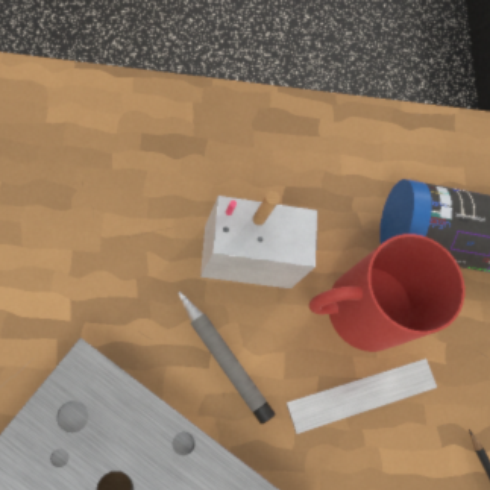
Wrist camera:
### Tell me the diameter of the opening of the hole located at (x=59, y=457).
Approximately 1.2 cm

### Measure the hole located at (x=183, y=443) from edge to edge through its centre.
Approximately 1.6 cm

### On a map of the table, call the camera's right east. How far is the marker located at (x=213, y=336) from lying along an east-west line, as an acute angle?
Approximately 53°

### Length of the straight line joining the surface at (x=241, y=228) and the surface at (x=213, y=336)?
Approximately 9.0 cm

